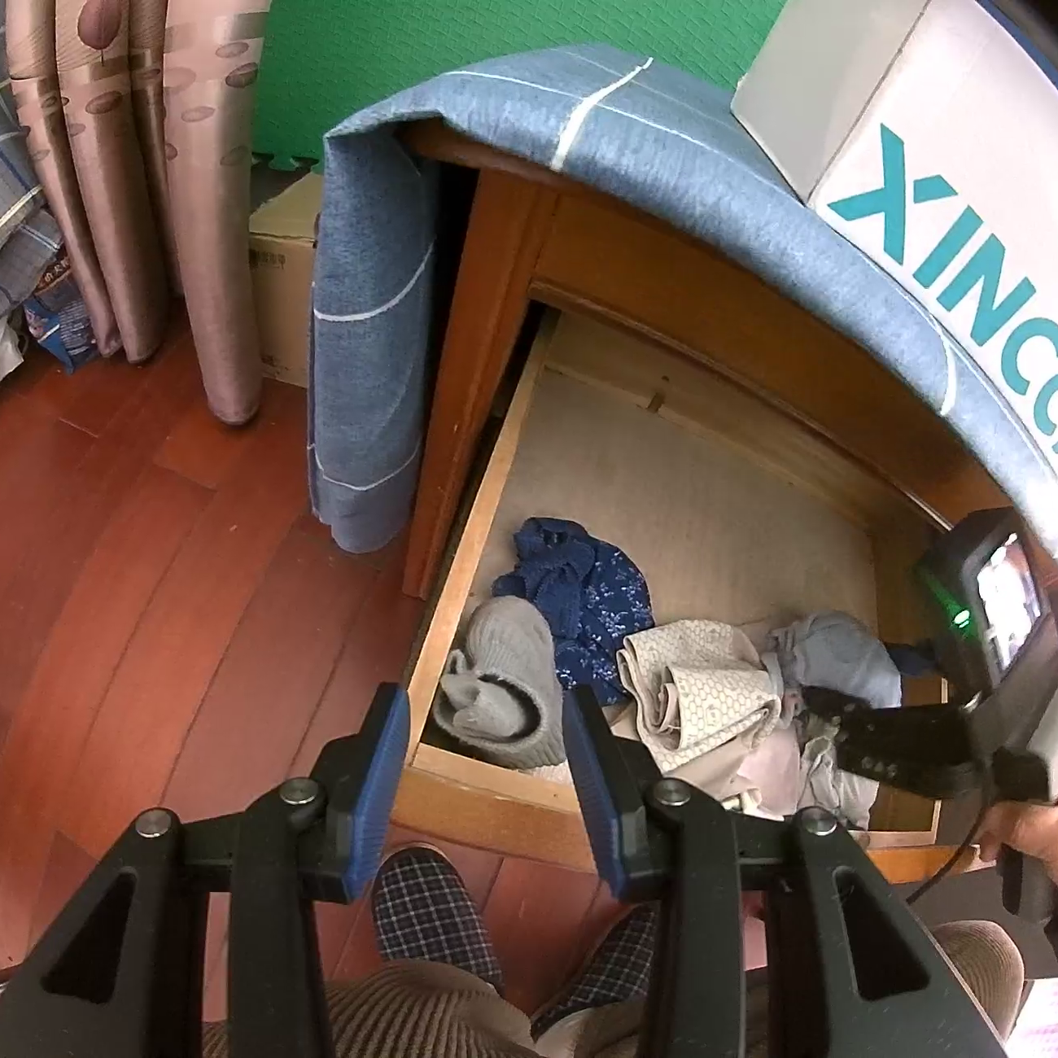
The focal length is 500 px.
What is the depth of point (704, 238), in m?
0.09
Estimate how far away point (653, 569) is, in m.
0.30
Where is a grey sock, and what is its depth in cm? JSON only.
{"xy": [499, 699], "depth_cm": 17.0}
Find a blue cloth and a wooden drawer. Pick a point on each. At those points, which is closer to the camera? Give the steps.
Blue cloth: pixel (589, 592), depth: about 25.8 cm
Wooden drawer: pixel (743, 519), depth: about 33.6 cm
Compare the depths: 25.8 < 33.6
Answer: blue cloth
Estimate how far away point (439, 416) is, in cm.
27.0
